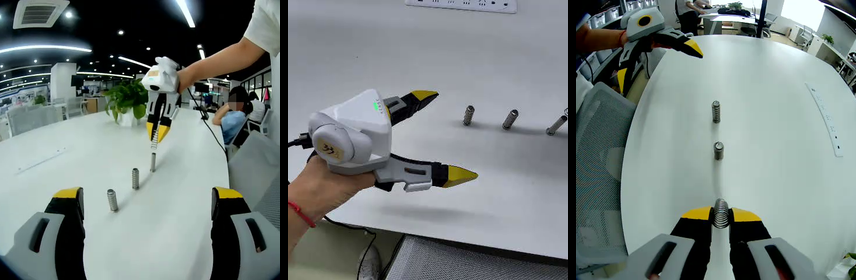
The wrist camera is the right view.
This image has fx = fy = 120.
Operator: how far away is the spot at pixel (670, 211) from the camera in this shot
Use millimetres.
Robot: 193 millimetres from the camera.
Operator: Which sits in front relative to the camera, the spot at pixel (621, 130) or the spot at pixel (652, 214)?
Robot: That would be the spot at pixel (652, 214).
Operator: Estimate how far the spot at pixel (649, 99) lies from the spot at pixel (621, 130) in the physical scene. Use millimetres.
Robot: Approximately 116 millimetres.
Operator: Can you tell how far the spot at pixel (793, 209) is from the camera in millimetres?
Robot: Roughly 187 millimetres from the viewpoint.
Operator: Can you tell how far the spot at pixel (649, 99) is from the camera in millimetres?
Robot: Roughly 305 millimetres from the viewpoint.
